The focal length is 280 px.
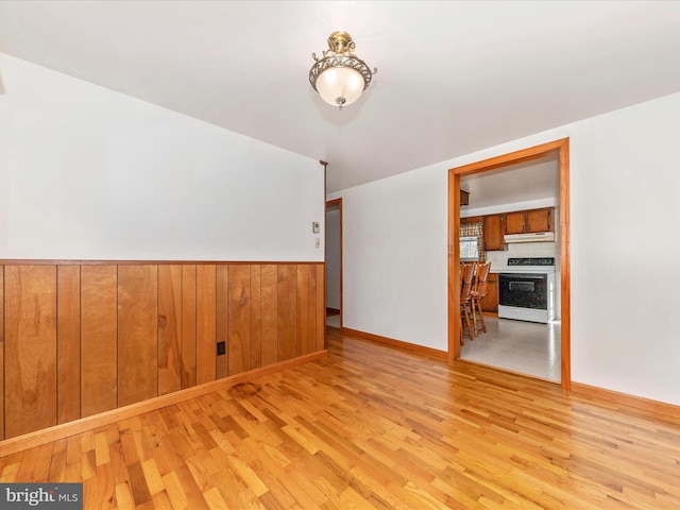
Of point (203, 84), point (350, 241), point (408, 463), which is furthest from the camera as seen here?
point (350, 241)

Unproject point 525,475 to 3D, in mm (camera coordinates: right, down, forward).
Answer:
(935, 1112, 1416)

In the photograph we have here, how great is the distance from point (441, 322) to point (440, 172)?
175 cm

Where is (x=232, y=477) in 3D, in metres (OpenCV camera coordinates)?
(-0.54, 1.12, 1.41)

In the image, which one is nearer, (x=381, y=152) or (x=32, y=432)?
(x=32, y=432)

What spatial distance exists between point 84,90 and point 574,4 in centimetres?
283

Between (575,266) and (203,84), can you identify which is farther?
(575,266)

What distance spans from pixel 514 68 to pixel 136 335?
3.06 metres

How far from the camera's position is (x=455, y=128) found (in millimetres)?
2447

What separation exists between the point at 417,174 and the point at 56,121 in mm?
3278

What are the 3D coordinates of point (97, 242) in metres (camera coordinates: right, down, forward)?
(-1.65, -0.08, 1.90)

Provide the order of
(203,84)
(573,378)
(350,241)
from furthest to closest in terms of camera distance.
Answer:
(350,241) > (573,378) > (203,84)

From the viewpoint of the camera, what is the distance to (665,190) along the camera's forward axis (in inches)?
78.9

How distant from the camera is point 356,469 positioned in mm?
1459

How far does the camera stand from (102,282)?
191 centimetres

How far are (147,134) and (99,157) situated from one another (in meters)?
0.36

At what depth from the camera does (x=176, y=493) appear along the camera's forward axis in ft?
4.30

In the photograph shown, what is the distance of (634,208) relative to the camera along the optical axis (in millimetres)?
2111

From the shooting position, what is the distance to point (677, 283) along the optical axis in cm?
197

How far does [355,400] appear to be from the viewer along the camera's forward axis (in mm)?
2199

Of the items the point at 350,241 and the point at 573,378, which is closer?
the point at 573,378

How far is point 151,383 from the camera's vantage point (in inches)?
81.7

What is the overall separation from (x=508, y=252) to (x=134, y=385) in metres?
6.40
